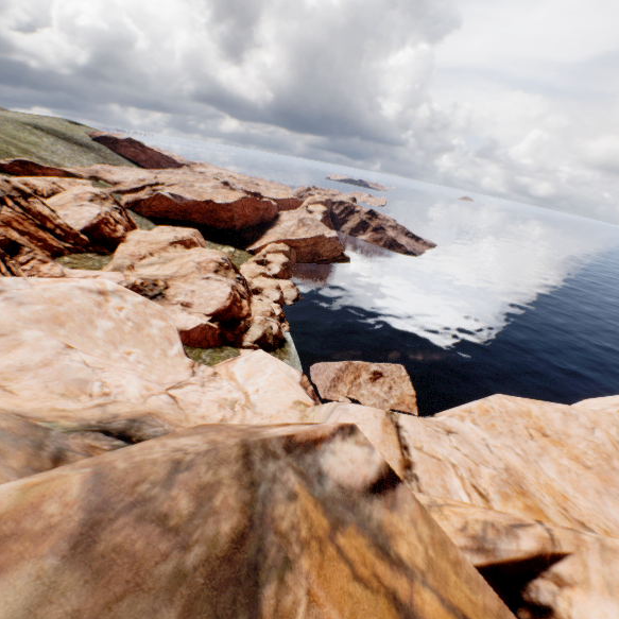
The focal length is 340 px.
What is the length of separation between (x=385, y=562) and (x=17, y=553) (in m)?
3.51

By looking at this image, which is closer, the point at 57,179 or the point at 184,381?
the point at 184,381

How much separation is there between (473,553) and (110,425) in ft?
26.3

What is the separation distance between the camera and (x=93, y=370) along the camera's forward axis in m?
10.5

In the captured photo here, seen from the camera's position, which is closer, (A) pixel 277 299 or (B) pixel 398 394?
(B) pixel 398 394

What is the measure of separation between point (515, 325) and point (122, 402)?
260ft

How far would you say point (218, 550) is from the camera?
121 inches

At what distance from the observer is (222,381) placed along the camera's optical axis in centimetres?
1374

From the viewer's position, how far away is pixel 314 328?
55879mm

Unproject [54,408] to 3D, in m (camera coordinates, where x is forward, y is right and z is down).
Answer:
(8.27, -6.31, 2.46)

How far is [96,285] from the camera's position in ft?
49.5

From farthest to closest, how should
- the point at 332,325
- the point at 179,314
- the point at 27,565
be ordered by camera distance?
the point at 332,325
the point at 179,314
the point at 27,565

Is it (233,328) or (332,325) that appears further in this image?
(332,325)

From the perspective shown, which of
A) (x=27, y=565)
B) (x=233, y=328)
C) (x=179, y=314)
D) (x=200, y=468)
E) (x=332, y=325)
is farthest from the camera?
(x=332, y=325)

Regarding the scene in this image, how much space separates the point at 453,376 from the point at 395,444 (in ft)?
151

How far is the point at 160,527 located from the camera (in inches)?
125

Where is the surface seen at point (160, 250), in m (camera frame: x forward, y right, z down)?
(55.39, -24.39, -9.60)

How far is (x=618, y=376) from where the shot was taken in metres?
60.0

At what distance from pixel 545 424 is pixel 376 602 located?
506 inches

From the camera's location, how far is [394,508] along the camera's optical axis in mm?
4350

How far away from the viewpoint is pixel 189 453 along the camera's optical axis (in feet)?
13.2

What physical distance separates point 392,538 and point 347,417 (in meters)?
6.12

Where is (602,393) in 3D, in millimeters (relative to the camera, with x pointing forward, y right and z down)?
(53873, 45966, 13309)
